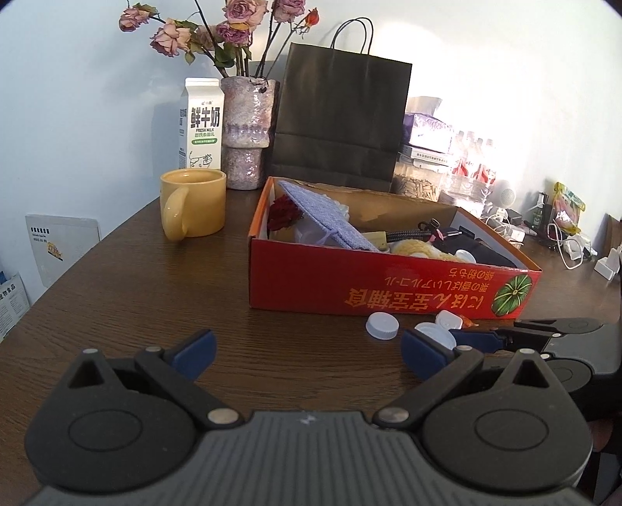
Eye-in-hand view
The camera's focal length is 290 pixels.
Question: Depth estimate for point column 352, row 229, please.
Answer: 0.301 meters

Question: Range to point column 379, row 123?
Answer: 0.533 meters

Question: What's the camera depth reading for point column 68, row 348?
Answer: 0.172 meters

